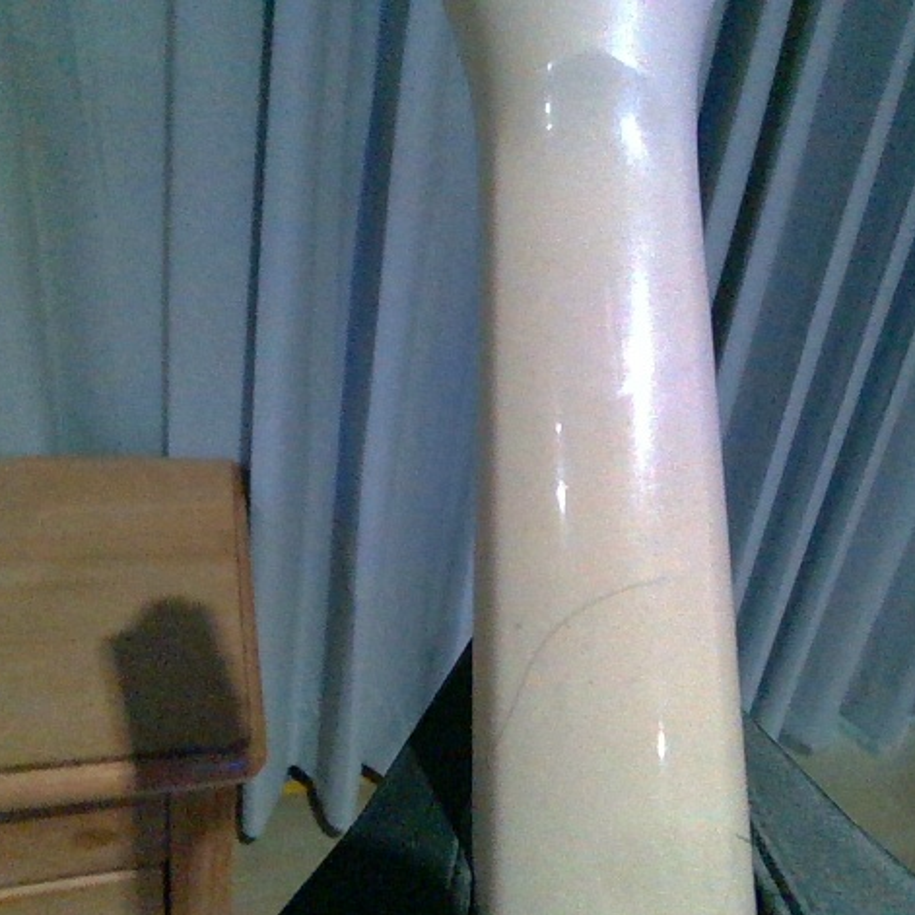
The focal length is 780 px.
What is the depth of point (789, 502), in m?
1.064
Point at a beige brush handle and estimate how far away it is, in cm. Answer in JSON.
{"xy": [601, 488], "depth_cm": 7.1}
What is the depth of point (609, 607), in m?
0.068
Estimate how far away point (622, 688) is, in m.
0.066
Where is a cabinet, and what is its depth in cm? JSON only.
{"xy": [39, 585], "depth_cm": 55.5}
